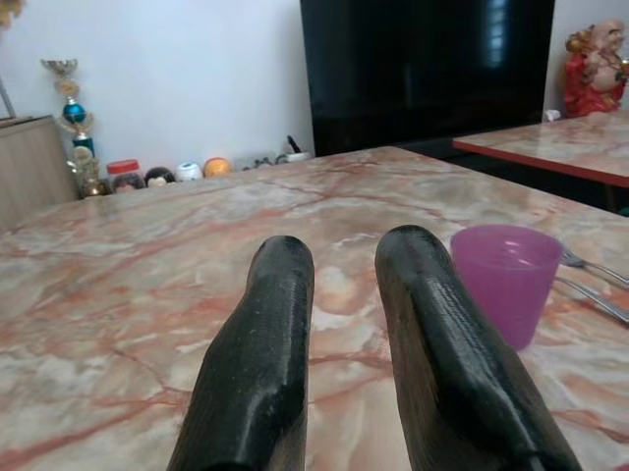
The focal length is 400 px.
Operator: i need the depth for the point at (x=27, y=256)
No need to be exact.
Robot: ~62 cm.
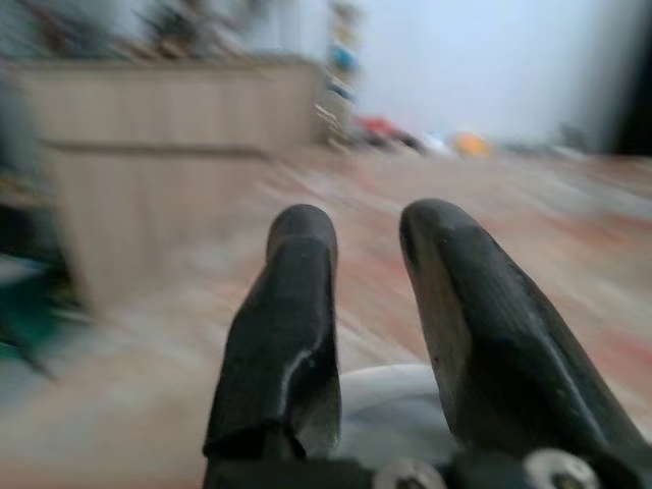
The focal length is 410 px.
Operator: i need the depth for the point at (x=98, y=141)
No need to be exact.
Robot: ~91 cm.
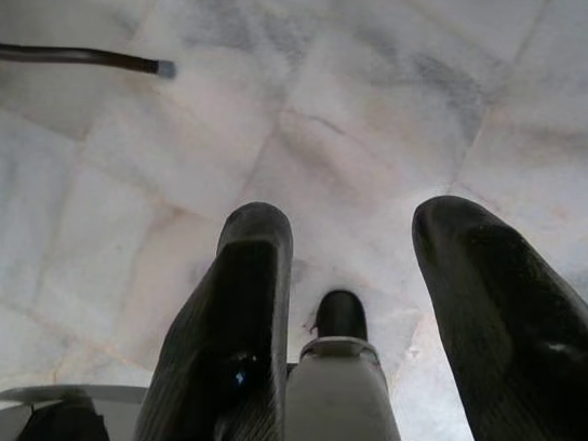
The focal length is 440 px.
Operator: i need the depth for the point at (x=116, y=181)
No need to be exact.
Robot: ~69 cm.
